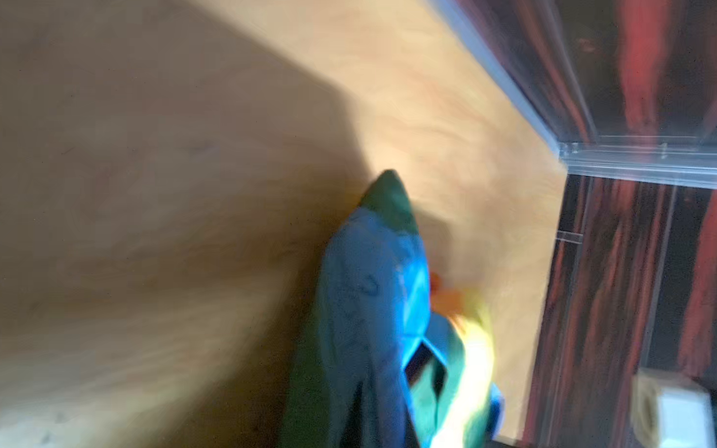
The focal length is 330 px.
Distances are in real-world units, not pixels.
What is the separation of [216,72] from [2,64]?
4.6cm

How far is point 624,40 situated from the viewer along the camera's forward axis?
195 millimetres

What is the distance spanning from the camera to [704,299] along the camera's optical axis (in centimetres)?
45.6

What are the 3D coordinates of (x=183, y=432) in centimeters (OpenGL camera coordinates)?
(-5.9, -6.5, -11.5)

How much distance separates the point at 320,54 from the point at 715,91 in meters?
0.316

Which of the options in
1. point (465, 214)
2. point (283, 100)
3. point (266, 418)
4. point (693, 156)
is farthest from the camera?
point (693, 156)

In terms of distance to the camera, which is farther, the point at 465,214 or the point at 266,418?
the point at 465,214

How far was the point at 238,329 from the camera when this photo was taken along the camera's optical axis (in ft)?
0.406

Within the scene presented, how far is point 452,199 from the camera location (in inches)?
9.66

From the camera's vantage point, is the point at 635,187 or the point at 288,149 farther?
the point at 635,187

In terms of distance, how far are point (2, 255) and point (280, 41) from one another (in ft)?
0.308

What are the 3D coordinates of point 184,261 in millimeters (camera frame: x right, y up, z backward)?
(-54, -11, -105)

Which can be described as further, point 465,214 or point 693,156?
point 693,156

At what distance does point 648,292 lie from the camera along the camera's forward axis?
0.496m

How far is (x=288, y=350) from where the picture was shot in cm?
14.5

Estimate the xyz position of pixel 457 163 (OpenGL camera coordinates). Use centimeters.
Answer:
(7.5, 4.2, -24.1)

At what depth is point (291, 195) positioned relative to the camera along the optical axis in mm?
131

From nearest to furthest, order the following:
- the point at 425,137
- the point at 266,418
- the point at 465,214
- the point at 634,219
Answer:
1. the point at 266,418
2. the point at 425,137
3. the point at 465,214
4. the point at 634,219

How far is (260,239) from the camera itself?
0.124 metres

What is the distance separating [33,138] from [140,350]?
0.059m

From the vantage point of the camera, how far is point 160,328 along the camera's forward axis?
0.337ft

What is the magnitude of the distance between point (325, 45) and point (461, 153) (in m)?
0.146

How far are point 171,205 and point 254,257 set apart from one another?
34 mm
